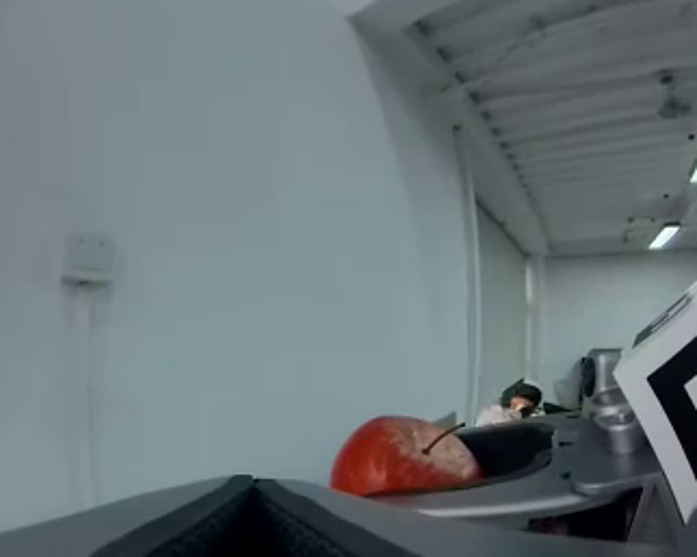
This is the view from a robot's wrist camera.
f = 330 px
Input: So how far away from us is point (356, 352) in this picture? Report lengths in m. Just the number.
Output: 1.004
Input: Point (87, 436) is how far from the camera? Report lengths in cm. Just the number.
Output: 38.1
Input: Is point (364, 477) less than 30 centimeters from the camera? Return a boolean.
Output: True
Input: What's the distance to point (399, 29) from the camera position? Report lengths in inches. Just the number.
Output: 52.9
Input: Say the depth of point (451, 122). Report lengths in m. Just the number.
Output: 2.087
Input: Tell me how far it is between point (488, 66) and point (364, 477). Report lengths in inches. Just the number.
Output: 93.3
